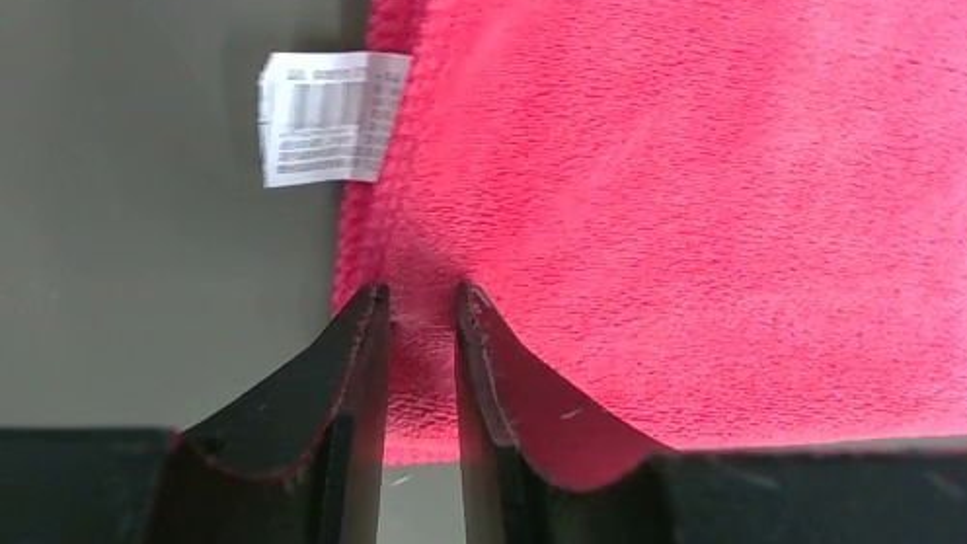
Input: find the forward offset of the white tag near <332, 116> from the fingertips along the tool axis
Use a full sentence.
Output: Measured along the approach axis, the fingertips are short of the white tag near <332, 116> by 17mm.
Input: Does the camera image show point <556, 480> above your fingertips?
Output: No.
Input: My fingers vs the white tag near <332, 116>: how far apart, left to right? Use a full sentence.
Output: In the left-right direction, the white tag near <332, 116> is displaced from the claw by 15mm to the left.
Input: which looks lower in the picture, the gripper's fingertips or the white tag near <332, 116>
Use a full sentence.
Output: The gripper's fingertips are lower in the picture.
